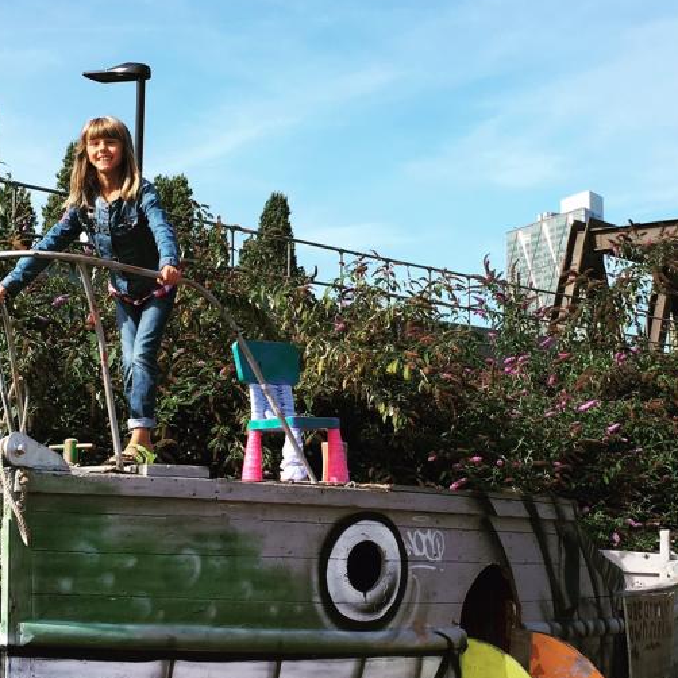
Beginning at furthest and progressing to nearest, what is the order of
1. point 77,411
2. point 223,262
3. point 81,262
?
1. point 223,262
2. point 77,411
3. point 81,262

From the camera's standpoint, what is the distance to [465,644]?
4667 mm

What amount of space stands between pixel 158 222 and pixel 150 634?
157 centimetres

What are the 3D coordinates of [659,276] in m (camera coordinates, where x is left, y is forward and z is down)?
(-3.87, 14.58, -0.76)

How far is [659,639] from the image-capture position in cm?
691

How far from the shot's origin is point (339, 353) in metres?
8.26

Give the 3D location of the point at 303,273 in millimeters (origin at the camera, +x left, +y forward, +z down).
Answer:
(303, 10275, -556)

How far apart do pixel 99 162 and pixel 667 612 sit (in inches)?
170

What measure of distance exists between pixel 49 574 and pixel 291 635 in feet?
2.83

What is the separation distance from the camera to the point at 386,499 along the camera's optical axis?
14.7 ft

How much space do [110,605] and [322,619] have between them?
77 centimetres

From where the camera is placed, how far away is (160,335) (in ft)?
15.7

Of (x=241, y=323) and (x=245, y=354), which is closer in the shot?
(x=245, y=354)

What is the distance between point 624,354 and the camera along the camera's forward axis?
12872mm

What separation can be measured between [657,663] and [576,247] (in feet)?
35.2

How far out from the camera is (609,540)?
10266mm

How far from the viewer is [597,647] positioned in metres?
5.88

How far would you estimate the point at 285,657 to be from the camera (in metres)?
4.18

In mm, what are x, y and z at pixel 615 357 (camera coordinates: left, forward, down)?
(-2911, 12757, 191)

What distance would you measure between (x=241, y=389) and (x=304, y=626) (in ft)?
11.8

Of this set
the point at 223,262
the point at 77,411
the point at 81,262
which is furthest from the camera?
the point at 223,262

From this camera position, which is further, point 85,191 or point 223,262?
point 223,262

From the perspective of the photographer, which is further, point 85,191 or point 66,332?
point 66,332
